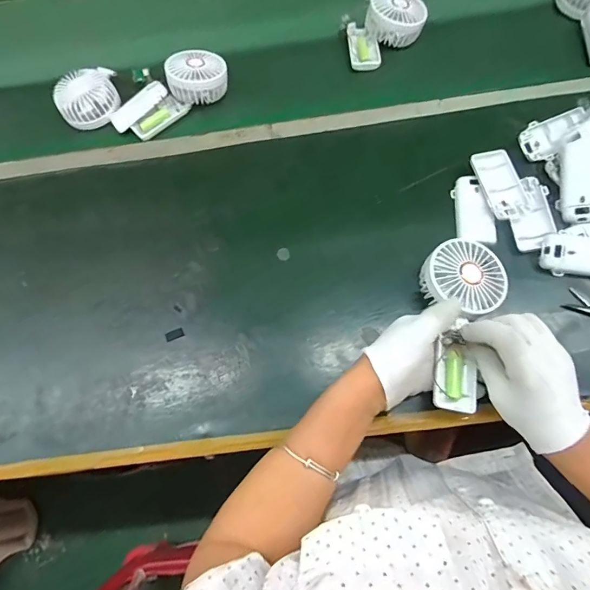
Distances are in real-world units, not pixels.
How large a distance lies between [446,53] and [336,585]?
74.8 cm

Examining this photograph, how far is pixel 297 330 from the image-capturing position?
0.471 metres

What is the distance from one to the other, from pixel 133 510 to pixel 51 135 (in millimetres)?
967

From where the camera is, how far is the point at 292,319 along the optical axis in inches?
18.78

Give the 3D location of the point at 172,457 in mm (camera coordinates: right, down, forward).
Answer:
(-134, 177, 433)

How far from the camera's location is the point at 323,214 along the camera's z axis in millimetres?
522

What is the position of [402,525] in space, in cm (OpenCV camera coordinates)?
(7.2, 15.5, 26.7)

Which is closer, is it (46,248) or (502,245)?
(502,245)

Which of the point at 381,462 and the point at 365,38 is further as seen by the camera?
the point at 365,38

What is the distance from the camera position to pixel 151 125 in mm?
591

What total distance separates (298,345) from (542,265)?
0.999ft

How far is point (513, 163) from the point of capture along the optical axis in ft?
1.638

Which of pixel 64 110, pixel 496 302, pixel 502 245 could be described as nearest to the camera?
pixel 496 302

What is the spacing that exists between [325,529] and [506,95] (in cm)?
59.5

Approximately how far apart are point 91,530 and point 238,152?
1088 mm

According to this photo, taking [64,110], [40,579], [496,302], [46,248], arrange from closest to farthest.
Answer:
[496,302] → [46,248] → [64,110] → [40,579]

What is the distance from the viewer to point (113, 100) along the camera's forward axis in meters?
0.604

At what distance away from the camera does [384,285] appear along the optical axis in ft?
1.591

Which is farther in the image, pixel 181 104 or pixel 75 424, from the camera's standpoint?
pixel 181 104

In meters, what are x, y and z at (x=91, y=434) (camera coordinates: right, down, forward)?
(-0.229, 0.156, 0.445)

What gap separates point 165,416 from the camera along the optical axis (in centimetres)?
45.1

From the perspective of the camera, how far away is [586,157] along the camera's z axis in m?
0.470

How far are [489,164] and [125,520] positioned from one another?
3.957ft
